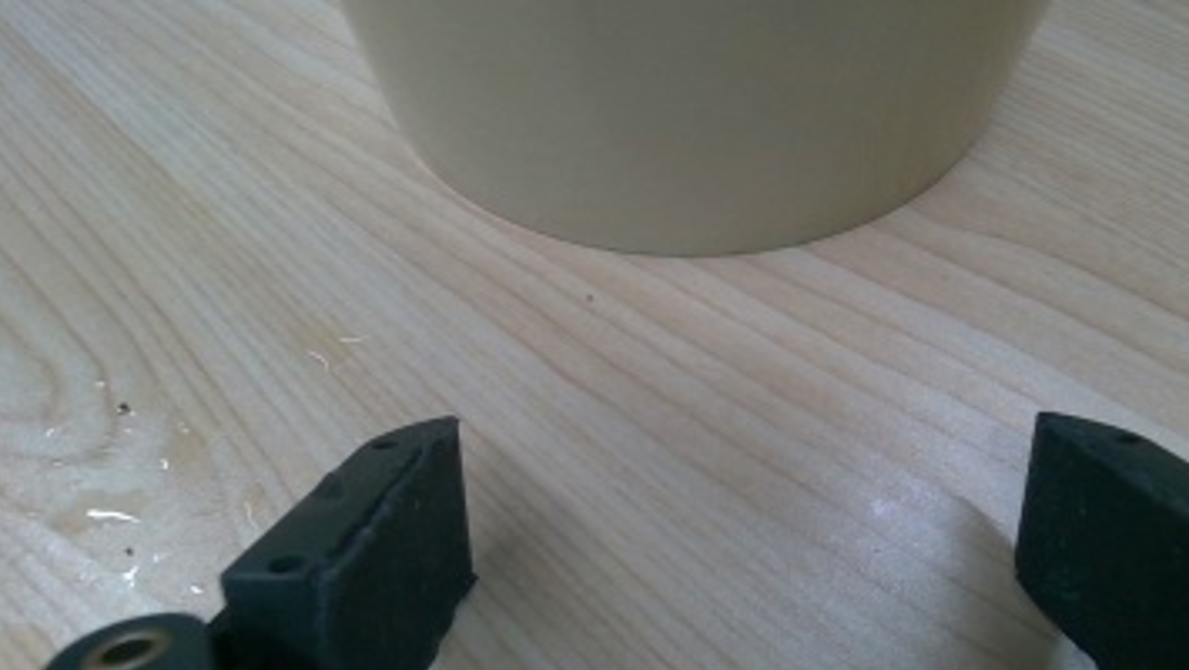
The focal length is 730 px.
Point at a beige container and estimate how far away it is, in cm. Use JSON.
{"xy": [661, 125], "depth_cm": 10.5}
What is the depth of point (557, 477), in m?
0.109
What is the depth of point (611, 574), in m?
0.102
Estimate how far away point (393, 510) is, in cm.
6.4
